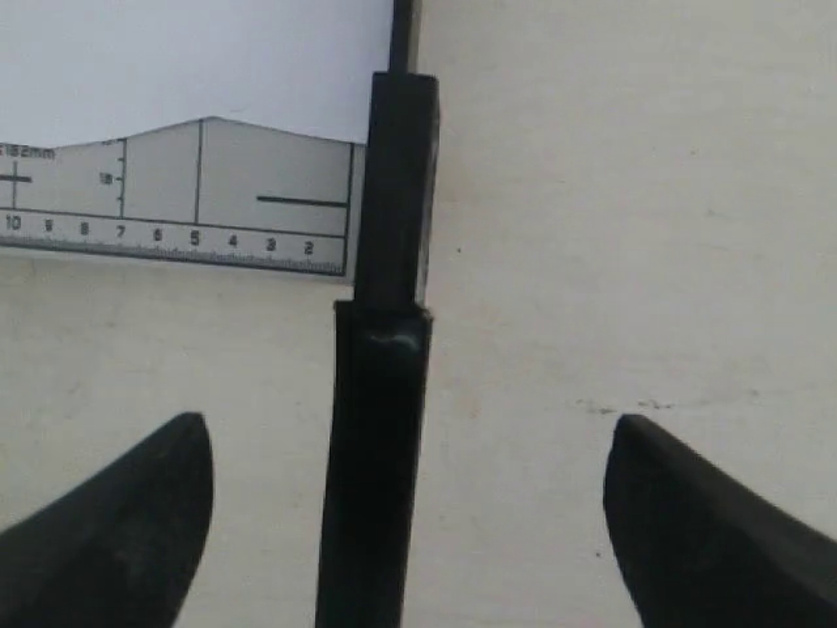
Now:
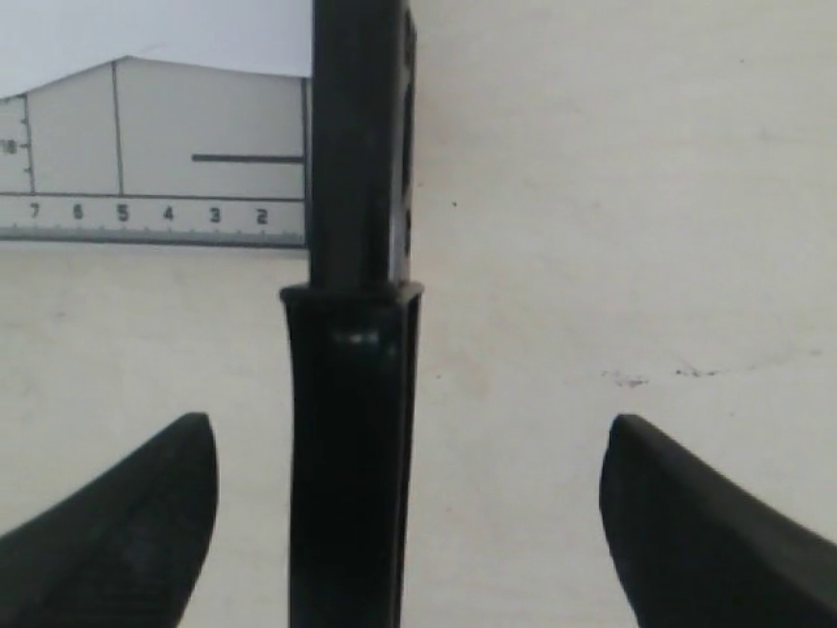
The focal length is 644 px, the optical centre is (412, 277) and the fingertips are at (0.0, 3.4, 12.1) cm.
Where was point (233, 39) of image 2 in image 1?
[300, 110]
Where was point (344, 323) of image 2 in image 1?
[381, 330]
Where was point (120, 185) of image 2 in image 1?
[196, 215]
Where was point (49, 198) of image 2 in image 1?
[134, 222]
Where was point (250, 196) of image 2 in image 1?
[301, 231]
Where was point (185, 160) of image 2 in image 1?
[251, 200]
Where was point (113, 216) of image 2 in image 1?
[186, 240]
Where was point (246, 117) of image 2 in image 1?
[304, 169]
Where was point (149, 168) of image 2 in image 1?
[222, 204]
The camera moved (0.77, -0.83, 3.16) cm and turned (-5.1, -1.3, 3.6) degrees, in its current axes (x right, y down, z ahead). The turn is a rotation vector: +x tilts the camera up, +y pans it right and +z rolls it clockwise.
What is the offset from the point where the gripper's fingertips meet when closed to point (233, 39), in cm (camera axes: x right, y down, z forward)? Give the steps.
Same point in image 1: (300, 110)
Lens distortion: small
Corrected for the turn = (300, 110) rotated by (5.1, 1.3, -3.6) degrees = (300, 55)
Disparity in x = 300 - 233 = 67 px
Pixels from centre = 300 - 412 = -112 px
Depth = (focal length * move right - pixels from centre * move ahead) / disparity = (644 * 0.77 - (-112) * 3.16) / 67 = (495.88 - (-353.92)) / 67 = 849.8 / 67 = 12.7 cm
Right of the camera = (x - centre x) * depth / focal length = (233 - 412) * 12.7 / 644 = -3.5 cm
Down from the camera = (y - centre y) * depth / focal length = (39 - 277) * 12.7 / 644 = -4.7 cm
Offset = (right, down, depth) - fingertips = (-3.5, -4.7, 12.7) - (0.0, 3.4, 12.1) = (-3.5, -8.1, 0.6) cm
Would the fingertips close on that exact spot? no
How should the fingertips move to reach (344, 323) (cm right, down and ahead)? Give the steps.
Same point in image 1: (381, 330)
Lens distortion: small
Corrected for the turn = (381, 330) rotated by (5.1, 1.3, -3.6) degrees = (397, 274)
Disparity in x = 397 - 344 = 53 px
Pixels from centre = 397 - 412 = -15 px
Depth = (focal length * move right - pixels from centre * move ahead) / disparity = (644 * 0.77 - (-15) * 3.16) / 53 = (495.88 - (-47.4)) / 53 = 543.28 / 53 = 10.3 cm
Right of the camera = (x - centre x) * depth / focal length = (344 - 412) * 10.3 / 644 = -1.1 cm
Down from the camera = (y - centre y) * depth / focal length = (323 - 277) * 10.3 / 644 = 0.7 cm
Offset = (right, down, depth) - fingertips = (-1.1, 0.7, 10.3) - (0.0, 3.4, 12.1) = (-1.1, -2.7, -1.8) cm
Would the fingertips close on that exact spot? no
